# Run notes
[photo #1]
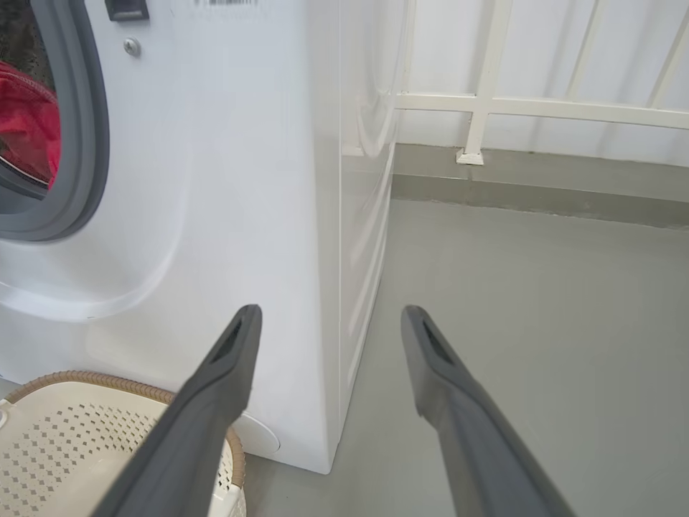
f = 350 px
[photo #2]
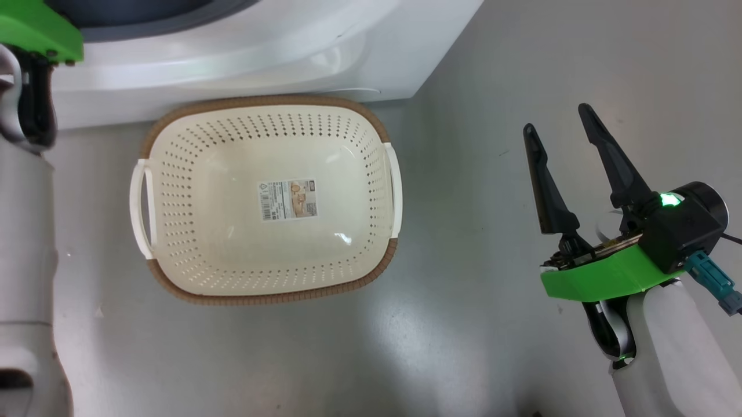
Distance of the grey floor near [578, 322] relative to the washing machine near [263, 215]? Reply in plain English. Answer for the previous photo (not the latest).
The direct distance between the washing machine near [263, 215] and the grey floor near [578, 322] works out to 59.9 cm.
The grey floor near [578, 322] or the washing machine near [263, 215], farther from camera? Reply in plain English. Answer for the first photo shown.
Between the grey floor near [578, 322] and the washing machine near [263, 215], the one lying at greater depth is the grey floor.
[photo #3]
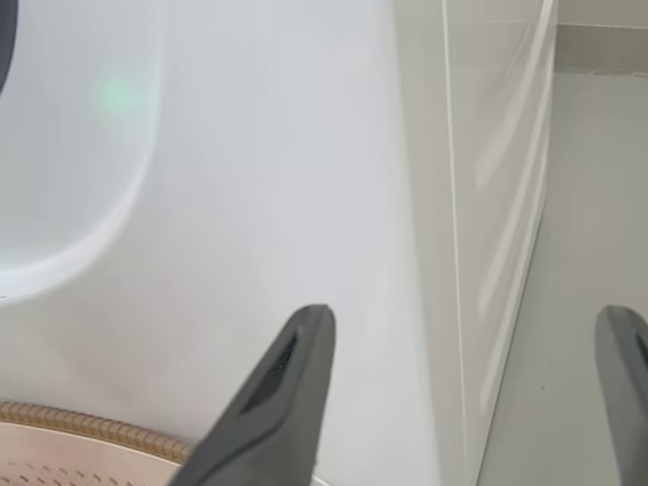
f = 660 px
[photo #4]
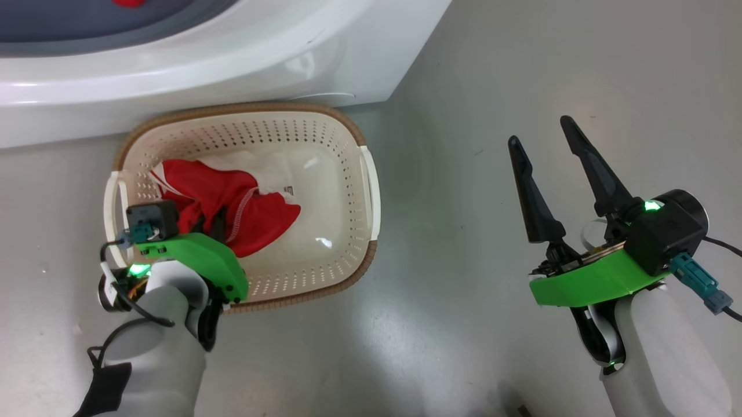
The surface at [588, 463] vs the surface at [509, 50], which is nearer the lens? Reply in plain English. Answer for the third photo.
In the depth comparison of the surface at [588, 463] and the surface at [509, 50], the closer one is the surface at [509, 50].
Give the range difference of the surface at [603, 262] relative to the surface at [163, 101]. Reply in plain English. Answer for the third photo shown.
Along the viewing axis, the surface at [603, 262] lies beyond the surface at [163, 101] by 36.6 cm.
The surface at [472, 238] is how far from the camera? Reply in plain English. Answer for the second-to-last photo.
The distance from the camera to the surface at [472, 238] is 29.2 cm.
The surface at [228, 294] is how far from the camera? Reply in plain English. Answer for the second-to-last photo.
In camera coordinates, the surface at [228, 294] has a depth of 26.7 cm.
